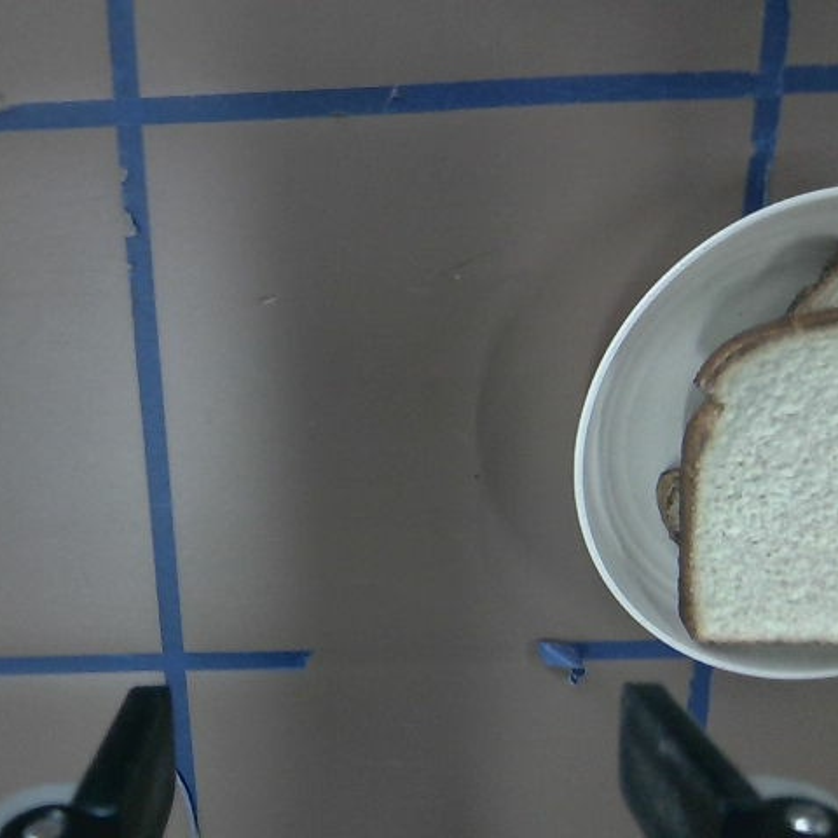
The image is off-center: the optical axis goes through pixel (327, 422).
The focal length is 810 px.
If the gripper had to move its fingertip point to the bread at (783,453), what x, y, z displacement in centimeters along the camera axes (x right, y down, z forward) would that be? 15.6, -4.6, 13.9
